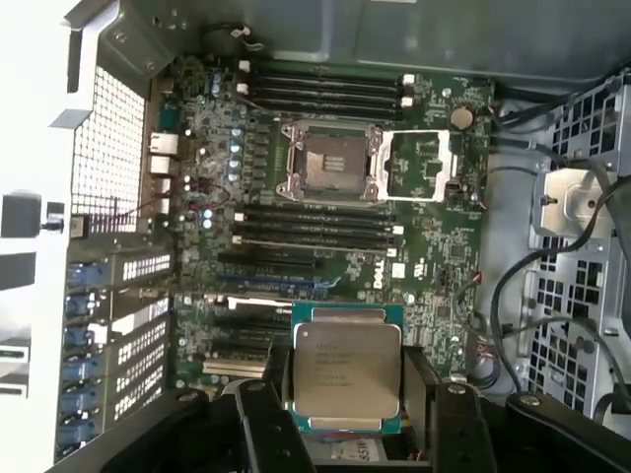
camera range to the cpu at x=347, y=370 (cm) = 15.7
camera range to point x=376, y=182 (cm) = 35.4
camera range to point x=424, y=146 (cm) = 36.1
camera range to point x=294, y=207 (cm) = 36.2
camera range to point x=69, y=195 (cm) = 21.5
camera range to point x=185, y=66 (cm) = 35.9
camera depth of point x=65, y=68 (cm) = 22.7
